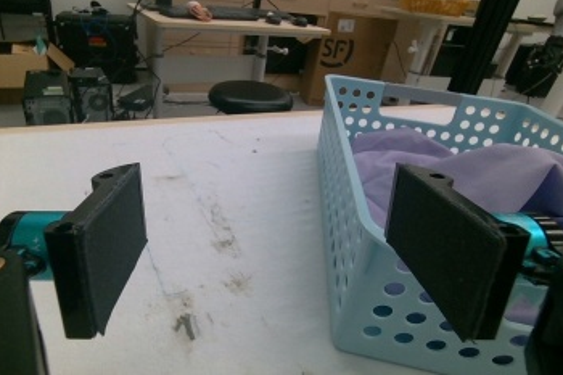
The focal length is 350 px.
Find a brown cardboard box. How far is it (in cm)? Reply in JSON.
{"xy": [349, 53], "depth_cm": 254.8}
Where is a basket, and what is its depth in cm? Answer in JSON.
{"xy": [390, 325], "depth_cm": 16.5}
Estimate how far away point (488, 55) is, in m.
1.344
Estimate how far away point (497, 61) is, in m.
2.486
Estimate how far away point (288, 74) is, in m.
2.794
